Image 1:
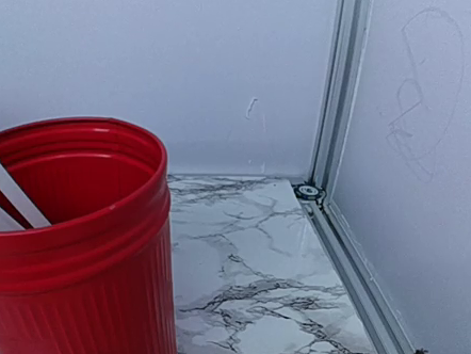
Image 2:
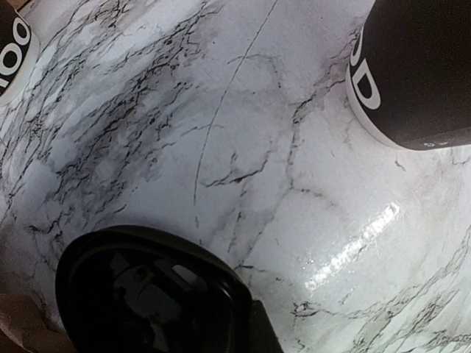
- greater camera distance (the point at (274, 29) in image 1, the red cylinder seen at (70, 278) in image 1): the point at (274, 29) in image 1
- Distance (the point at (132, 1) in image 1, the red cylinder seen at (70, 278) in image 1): 0.385 m
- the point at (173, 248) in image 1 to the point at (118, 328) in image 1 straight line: 0.208 m
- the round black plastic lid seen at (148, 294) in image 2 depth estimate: 0.101 m
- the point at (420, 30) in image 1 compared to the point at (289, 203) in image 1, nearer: the point at (420, 30) in image 1
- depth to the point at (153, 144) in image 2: 0.109 m
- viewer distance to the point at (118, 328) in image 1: 0.127 m
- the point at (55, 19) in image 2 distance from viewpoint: 0.118 m
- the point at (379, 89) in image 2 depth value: 0.075 m
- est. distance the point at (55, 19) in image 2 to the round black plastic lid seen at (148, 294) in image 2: 0.191 m
